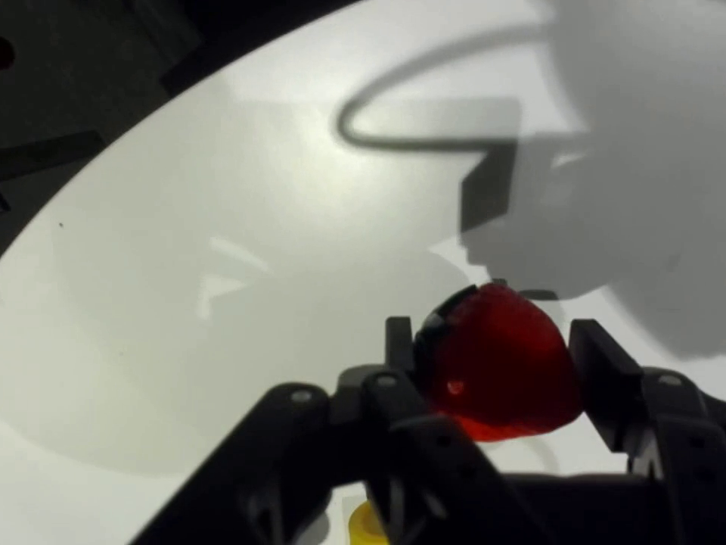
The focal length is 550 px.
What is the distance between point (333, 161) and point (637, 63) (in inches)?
4.62

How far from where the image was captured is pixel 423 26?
19.9 cm

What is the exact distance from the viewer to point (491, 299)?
0.505 feet

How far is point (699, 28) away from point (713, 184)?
5.5 cm

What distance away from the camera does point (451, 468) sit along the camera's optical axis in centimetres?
8.8

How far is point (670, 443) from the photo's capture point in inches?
3.63

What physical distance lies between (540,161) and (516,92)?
2.7 cm

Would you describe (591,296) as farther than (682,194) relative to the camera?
Yes

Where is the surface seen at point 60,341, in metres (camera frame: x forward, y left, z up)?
(0.296, 0.156, -0.035)

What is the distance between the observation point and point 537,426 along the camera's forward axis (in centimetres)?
14.3

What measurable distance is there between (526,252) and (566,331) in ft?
0.130

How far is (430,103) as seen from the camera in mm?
210

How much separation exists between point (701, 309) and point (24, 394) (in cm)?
34.1

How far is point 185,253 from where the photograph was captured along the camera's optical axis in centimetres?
26.0

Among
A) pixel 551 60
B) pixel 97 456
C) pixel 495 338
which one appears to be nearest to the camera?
pixel 495 338

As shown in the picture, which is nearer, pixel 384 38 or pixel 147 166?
pixel 384 38

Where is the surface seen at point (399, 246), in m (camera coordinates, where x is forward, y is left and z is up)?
(0.235, -0.016, 0.011)

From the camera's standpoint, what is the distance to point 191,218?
0.827 ft

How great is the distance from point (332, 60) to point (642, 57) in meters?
0.111

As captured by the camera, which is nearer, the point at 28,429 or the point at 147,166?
the point at 147,166

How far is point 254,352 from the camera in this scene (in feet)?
0.896

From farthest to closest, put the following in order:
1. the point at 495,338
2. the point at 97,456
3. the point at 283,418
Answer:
the point at 97,456, the point at 495,338, the point at 283,418

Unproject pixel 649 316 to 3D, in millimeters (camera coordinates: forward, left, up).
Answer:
(223, -119, -18)
